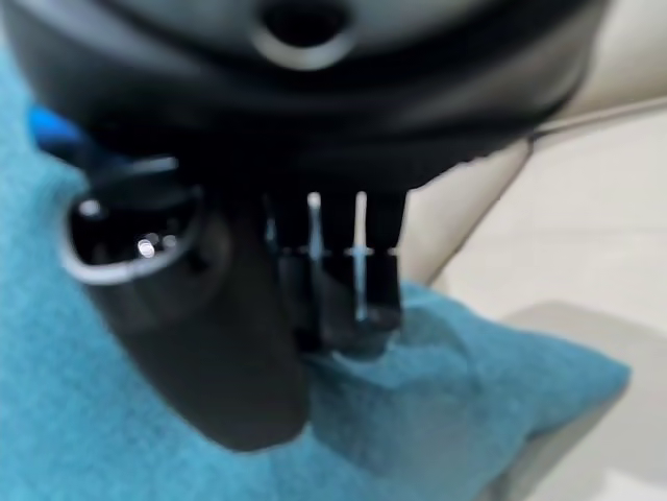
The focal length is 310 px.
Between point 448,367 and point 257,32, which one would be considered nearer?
point 257,32

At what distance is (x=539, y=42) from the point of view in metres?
0.044

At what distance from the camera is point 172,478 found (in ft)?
0.344

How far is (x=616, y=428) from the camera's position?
0.477ft

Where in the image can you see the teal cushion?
[103, 419]

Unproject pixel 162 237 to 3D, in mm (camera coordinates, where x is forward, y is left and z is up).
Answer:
(56, 30, 4)

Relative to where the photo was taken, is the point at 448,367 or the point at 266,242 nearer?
the point at 266,242

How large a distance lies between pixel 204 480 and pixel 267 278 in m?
0.085

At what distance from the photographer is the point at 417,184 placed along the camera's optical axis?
0.237 ft

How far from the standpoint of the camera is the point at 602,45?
325 millimetres

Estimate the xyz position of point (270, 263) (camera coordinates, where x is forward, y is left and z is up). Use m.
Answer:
(0.068, 0.013, 0.000)

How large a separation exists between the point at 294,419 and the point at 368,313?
0.115 feet

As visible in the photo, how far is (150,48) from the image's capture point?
0.041m

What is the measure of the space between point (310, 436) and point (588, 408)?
139 mm

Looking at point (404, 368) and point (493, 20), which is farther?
point (404, 368)

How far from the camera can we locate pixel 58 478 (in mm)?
103

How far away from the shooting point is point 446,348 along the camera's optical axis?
15.1 centimetres

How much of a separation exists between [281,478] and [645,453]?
15.5 centimetres
